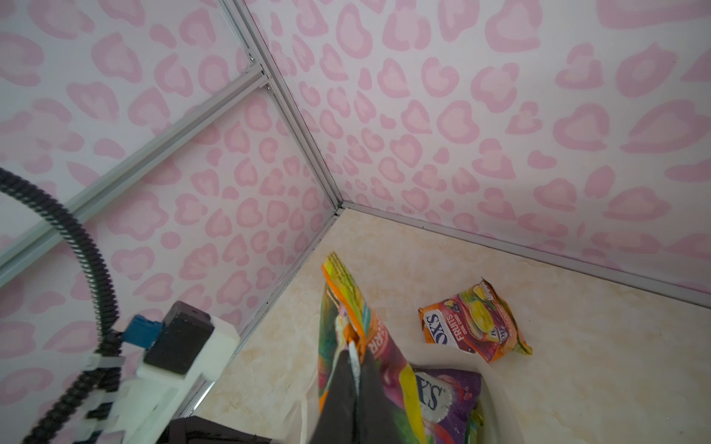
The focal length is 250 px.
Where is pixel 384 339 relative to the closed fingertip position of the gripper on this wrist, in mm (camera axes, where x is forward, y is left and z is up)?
(8, -12, 6)

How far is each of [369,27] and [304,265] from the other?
52.0 centimetres

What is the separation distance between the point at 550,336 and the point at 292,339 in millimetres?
483

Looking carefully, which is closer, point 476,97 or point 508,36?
point 508,36

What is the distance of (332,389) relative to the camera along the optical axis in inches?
2.92

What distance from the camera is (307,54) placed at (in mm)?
497

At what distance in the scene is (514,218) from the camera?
482mm

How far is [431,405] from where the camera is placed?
0.24 m

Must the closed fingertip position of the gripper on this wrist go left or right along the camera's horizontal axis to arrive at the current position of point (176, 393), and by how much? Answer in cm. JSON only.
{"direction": "left", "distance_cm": 10.9}

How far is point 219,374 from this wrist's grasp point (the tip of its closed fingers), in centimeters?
12.5

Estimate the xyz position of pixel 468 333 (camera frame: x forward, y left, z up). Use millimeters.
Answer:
(397, -185, -164)

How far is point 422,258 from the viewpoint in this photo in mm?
569

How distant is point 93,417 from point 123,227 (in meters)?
0.44

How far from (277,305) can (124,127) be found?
0.45 meters

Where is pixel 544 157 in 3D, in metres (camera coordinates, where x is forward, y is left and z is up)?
(0.377, -0.291, 0.093)

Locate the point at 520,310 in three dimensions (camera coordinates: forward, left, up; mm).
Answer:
(431, -292, -142)

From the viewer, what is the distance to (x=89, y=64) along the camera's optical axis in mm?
382

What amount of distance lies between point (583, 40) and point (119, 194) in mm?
704

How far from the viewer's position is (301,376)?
0.50 meters

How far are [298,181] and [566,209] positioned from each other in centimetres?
60.4

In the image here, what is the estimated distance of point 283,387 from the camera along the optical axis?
1.631 feet

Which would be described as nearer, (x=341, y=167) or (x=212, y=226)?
(x=212, y=226)

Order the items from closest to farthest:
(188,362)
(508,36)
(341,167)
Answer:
(188,362) → (508,36) → (341,167)

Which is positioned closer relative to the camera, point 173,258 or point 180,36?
point 180,36

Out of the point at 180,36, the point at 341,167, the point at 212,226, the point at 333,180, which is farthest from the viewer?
the point at 333,180

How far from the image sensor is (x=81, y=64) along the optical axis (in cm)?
37.6

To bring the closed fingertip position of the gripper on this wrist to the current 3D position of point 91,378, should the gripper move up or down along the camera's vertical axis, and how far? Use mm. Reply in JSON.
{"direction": "down", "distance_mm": 26}
